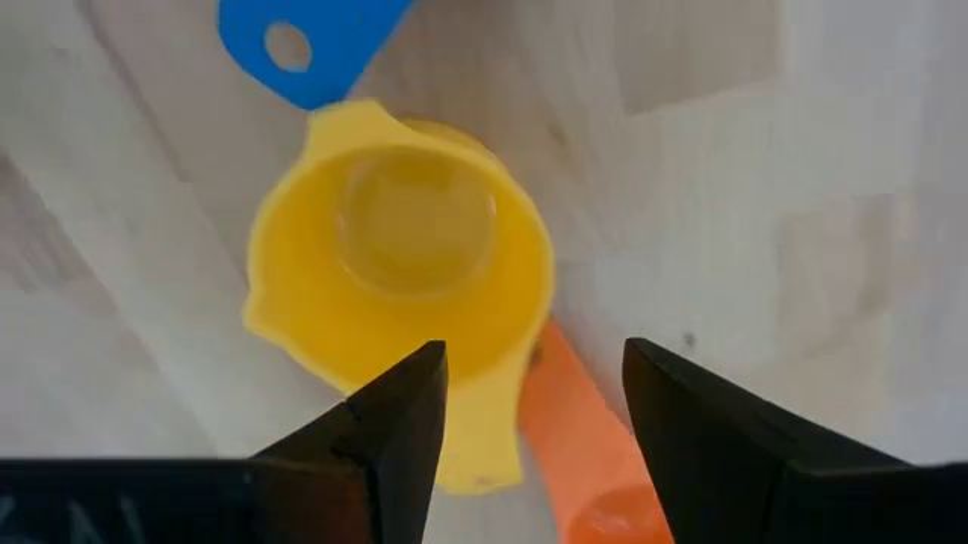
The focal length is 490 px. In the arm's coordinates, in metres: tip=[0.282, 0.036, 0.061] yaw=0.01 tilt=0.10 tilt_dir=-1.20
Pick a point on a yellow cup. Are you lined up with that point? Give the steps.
Yellow cup: pixel (403, 248)
Where the gripper would land: (515, 278)
Gap right in the image ≈ -0.036 m
Gap up in the image ≈ -0.001 m
Image right, in the arm's axes = (cos(yaw), sin(yaw)) = (cos(0.01), sin(0.01)) = (1.000, 0.010)
Image up, in the arm's axes = (-sin(yaw), cos(yaw)) = (-0.010, 1.000)
Move = gap right · image right + gap up · image up = -0.036 · (1.000, 0.010) + (-0.001) · (-0.010, 1.000) = (-0.036, -0.001) m
Target = tip + move = (0.282, 0.036) + (-0.036, -0.001) = (0.246, 0.035) m
Length of the move = √((-0.036)² + (-0.001)²) = 0.036 m
Lined up (within 0.02 m)? 0.036 ≥ 0.02, so no
